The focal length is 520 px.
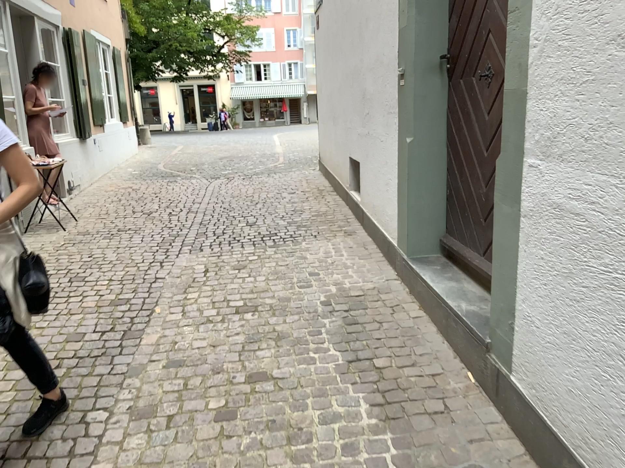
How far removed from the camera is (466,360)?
2.49 m

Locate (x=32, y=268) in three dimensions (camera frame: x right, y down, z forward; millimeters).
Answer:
(-1007, 124, 1902)

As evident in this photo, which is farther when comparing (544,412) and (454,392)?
(454,392)

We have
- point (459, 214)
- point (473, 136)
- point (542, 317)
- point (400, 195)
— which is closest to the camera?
point (542, 317)

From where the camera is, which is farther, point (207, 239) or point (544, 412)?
point (207, 239)

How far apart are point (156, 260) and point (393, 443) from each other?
9.43ft

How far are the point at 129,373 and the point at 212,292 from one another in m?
1.02

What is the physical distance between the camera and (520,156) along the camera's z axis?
1.89 meters

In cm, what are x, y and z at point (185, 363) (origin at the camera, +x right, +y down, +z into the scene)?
(-63, 67, 271)

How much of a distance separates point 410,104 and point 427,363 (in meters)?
1.65

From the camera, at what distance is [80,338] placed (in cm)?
305

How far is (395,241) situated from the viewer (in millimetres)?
3658

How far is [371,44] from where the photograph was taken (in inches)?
165

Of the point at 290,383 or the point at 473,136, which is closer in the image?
the point at 290,383

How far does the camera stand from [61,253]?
4652mm

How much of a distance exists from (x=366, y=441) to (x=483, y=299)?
100 cm

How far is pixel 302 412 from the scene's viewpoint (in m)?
2.25

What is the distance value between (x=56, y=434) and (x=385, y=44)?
3.14 metres

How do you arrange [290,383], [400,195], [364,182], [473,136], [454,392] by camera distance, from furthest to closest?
[364,182] > [400,195] > [473,136] > [290,383] > [454,392]

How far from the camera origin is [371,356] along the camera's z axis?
2668mm

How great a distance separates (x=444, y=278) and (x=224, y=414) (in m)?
1.49

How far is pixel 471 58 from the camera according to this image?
287 centimetres

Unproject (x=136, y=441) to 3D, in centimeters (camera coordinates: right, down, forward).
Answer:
(-70, 85, 214)
